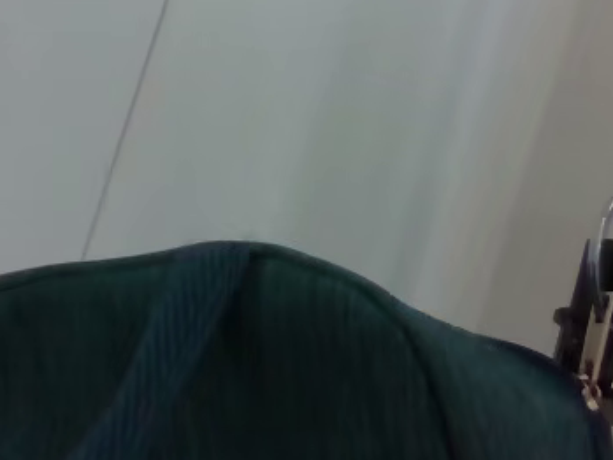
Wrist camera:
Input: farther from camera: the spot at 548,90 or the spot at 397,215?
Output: The spot at 548,90
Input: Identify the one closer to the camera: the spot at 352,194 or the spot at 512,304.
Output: The spot at 352,194
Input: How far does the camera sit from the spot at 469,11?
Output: 108.3 centimeters
